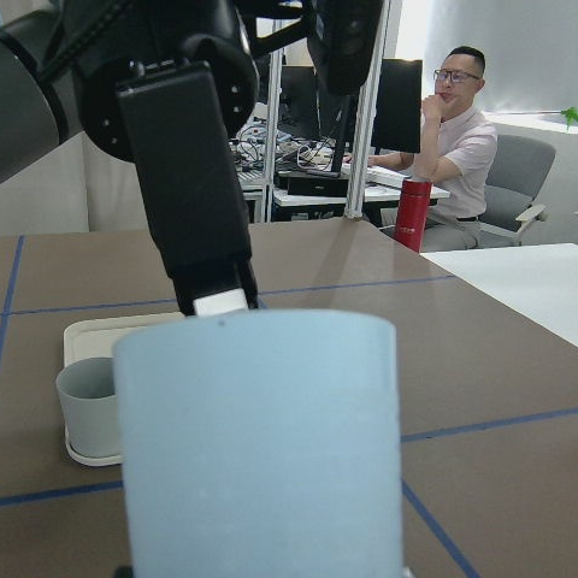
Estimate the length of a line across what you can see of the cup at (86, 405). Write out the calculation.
Real size ~ 10.4 cm
Opposite edges: (82, 360), (93, 464)
Apparent size = sqrt((93 - 82)**2 + (464 - 360)**2) = 105 px
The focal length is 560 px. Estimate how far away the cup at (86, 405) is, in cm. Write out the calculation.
Distance = focal length * real size / apparent size = 560 * 10.4 / 105 = 55.5 cm
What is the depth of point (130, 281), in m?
1.00
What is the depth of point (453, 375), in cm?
72.5
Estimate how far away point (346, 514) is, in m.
0.12
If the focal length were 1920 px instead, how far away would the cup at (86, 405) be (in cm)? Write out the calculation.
Distance = focal length * real size / apparent size = 1920 * 10.4 / 105 = 190.2 cm
